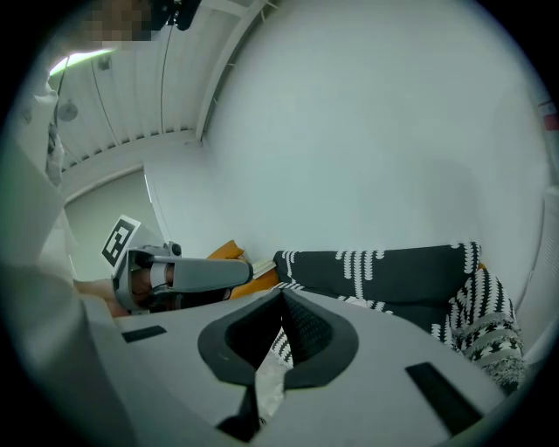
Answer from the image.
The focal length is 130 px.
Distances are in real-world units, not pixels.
How far is the spot at (279,199) away from the spot at (263,235)? No need to be exact.
Answer:
Around 0.5 meters, point to point.
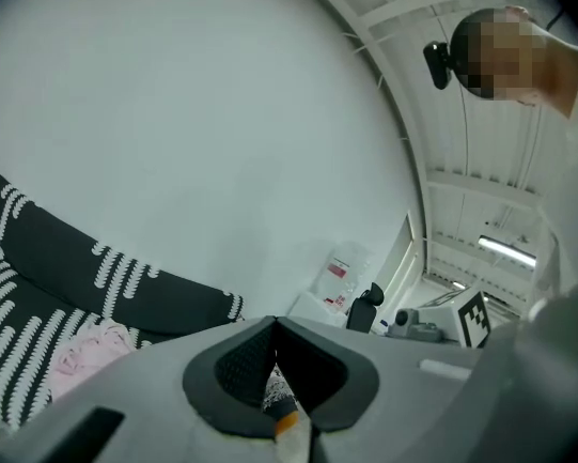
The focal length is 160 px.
How far is the spot at (346,196) away from the spot at (227,236)? No need to be exact.
Answer:
Around 0.9 meters, point to point.
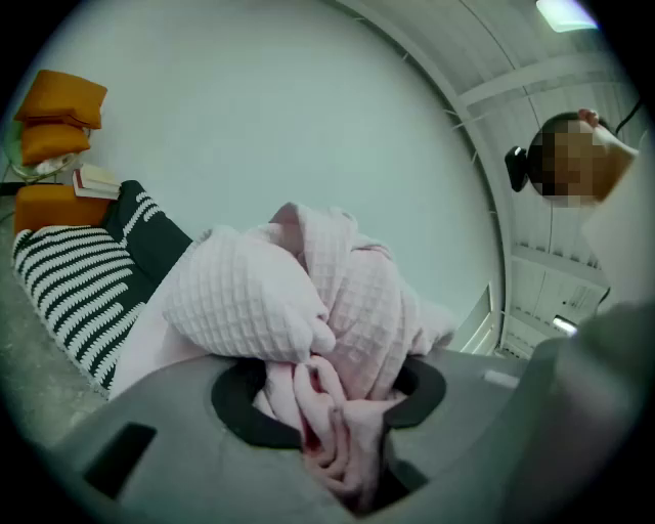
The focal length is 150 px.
How far is the spot at (200,148) away from the spot at (436,270)? No need to be exact.
Answer:
Around 1.9 meters, point to point.
